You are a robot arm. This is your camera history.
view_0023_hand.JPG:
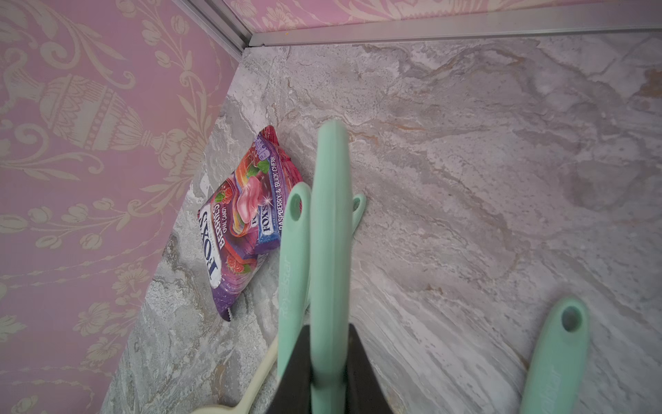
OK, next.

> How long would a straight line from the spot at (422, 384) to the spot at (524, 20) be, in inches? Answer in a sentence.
A straight line from the spot at (422, 384) to the spot at (524, 20) would be 10.3 in long.
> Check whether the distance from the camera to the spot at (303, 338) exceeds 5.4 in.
No.
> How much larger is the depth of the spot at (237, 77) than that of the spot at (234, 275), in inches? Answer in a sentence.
Seen from the camera, the spot at (237, 77) lies further off than the spot at (234, 275) by about 5.2 in.
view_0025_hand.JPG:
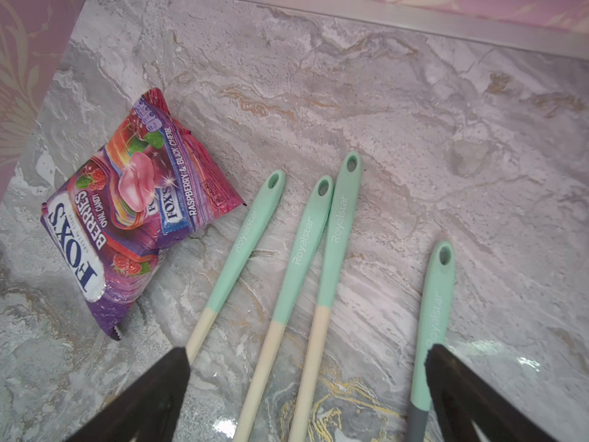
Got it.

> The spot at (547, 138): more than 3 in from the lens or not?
Yes.
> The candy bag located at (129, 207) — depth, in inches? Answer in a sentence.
Measured from the camera, the candy bag located at (129, 207) is 7.6 in away.
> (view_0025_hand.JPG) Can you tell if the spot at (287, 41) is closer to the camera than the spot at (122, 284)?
No.
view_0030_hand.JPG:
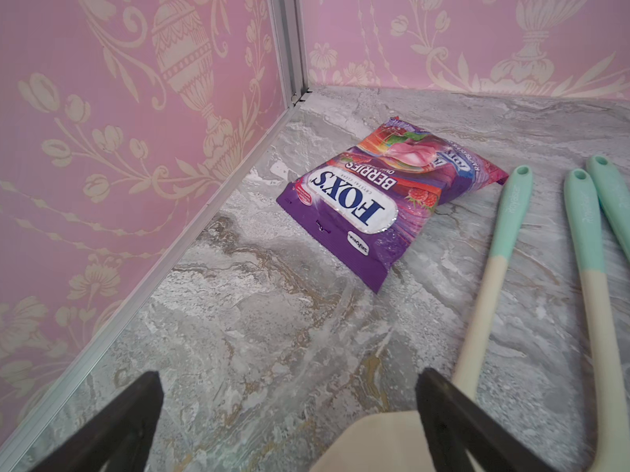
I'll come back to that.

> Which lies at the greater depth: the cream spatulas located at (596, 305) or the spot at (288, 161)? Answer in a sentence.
Between the cream spatulas located at (596, 305) and the spot at (288, 161), the object deeper in the scene is the spot at (288, 161).
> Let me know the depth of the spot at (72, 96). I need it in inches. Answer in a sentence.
The depth at the spot at (72, 96) is 7.5 in.
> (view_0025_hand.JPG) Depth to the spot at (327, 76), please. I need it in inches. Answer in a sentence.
The camera sees the spot at (327, 76) at a depth of 8.5 in.
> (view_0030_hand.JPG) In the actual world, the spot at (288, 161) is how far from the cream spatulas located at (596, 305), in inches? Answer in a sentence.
The vector from the spot at (288, 161) to the cream spatulas located at (596, 305) has a length of 11.0 in.
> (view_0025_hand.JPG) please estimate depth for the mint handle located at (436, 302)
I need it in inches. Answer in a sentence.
The estimated depth of the mint handle located at (436, 302) from the camera is 6.7 in.
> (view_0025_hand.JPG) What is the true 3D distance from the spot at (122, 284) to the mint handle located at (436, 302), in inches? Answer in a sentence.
Going straight from the spot at (122, 284) to the mint handle located at (436, 302) covers 8.9 in.
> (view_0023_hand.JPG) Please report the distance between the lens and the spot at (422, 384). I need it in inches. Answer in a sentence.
The distance from the camera to the spot at (422, 384) is 6.2 in.
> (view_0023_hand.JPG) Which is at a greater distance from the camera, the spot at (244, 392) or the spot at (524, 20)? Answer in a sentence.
Looking at the spot at (244, 392) and the spot at (524, 20), the one further back is the spot at (244, 392).
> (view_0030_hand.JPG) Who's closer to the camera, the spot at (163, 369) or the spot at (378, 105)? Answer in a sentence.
Weighing the spot at (163, 369) against the spot at (378, 105) for camera distance, the nearer is the spot at (163, 369).
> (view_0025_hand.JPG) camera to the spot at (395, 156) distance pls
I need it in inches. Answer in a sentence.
The estimated depth of the spot at (395, 156) from the camera is 7.8 in.
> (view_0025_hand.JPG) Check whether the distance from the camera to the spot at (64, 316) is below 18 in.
Yes.
